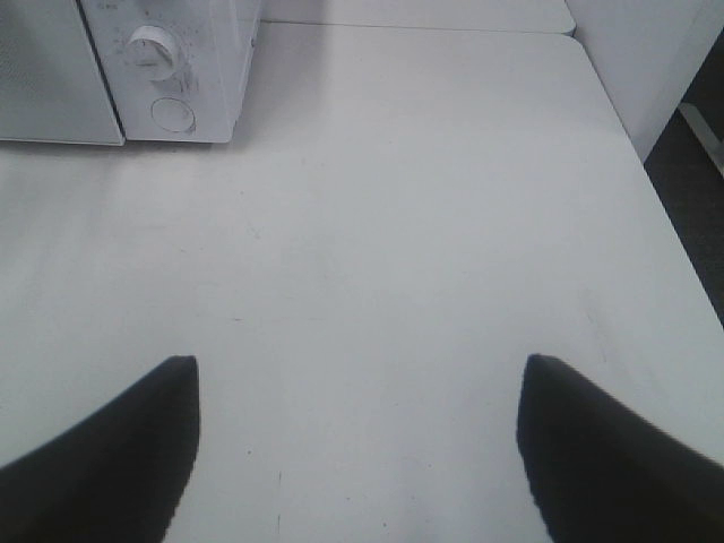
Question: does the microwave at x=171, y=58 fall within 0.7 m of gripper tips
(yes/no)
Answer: Yes

